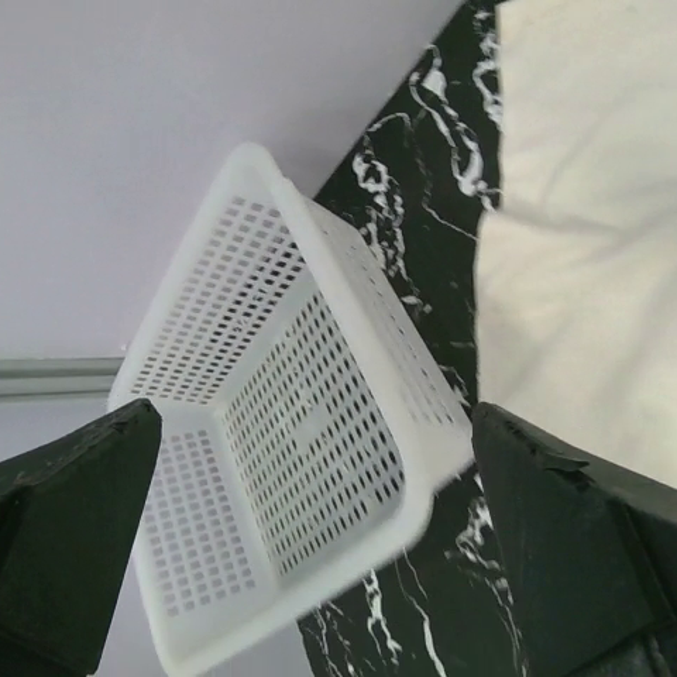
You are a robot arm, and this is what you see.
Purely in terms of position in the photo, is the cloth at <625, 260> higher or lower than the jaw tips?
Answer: higher
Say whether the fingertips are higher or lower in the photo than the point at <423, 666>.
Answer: higher
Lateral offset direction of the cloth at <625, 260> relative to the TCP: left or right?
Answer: right
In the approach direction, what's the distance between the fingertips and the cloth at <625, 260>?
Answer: about 5 in
